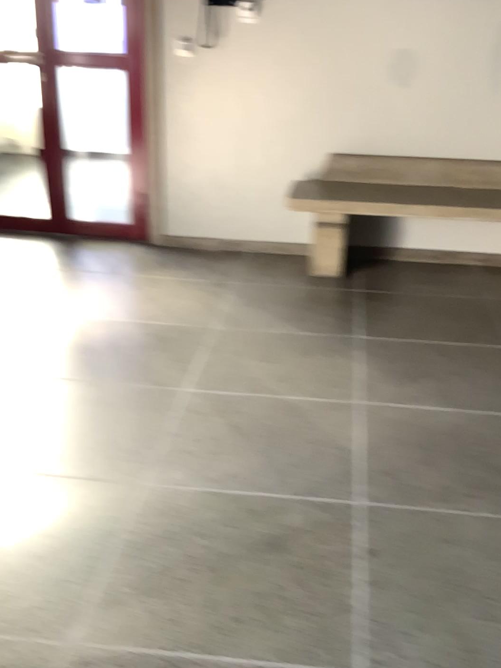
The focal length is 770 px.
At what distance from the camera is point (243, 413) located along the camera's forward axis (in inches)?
113

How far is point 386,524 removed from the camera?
224 centimetres

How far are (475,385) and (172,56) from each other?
8.67ft

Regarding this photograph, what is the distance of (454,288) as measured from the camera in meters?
4.31

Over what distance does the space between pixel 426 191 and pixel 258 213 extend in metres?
1.02

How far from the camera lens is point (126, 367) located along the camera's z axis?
320 cm

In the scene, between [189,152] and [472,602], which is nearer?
[472,602]

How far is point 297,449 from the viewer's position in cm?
263

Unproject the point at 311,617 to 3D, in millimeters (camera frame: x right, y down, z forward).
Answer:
(153, 706, 1879)

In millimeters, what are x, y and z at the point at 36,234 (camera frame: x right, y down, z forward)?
(-1375, -635, 4983)

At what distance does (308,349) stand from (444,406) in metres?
0.72

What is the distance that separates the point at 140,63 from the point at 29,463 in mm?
2857

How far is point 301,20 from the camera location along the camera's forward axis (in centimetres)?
434

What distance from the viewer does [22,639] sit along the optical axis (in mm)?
1788

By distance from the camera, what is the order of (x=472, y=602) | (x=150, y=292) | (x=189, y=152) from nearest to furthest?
(x=472, y=602)
(x=150, y=292)
(x=189, y=152)

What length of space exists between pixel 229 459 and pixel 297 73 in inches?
106

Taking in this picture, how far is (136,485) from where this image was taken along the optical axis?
242cm

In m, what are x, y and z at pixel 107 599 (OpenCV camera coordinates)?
(-0.36, 0.68, 1.92)

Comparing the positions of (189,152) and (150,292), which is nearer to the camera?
(150,292)

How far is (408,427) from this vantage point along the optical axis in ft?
9.11

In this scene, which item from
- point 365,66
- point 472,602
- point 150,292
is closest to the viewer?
point 472,602

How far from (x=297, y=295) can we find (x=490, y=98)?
5.16 feet
